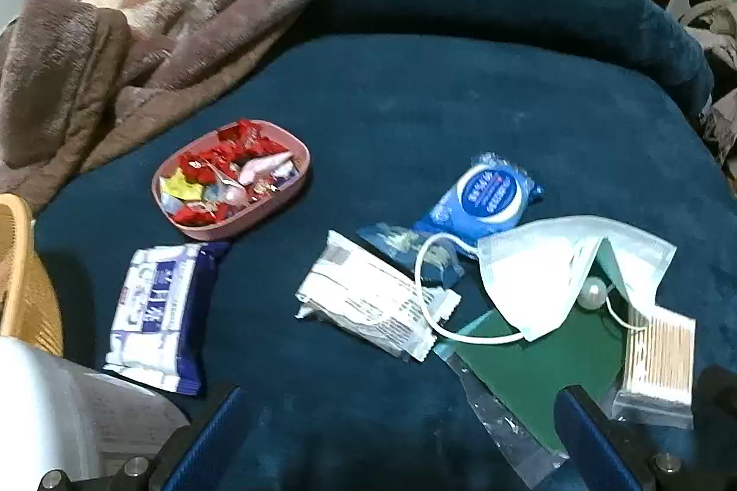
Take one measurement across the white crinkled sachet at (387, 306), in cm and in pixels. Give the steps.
Real size ≈ 8.9 cm
Edge pixels: (311, 268), (432, 329)
Apparent size = √((432 − 311)² + (329 − 268)²) = 136 px
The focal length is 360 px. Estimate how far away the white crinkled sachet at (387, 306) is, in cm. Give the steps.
Distance from the camera = focal length × real size ÷ apparent size = 360 × 8.9 ÷ 136 = 23.6 cm
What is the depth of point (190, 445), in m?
0.072
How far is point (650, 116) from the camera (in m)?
0.455
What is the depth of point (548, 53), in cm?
51.9
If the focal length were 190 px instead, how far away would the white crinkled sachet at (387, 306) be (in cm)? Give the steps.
Distance from the camera = focal length × real size ÷ apparent size = 190 × 8.9 ÷ 136 = 12.4 cm
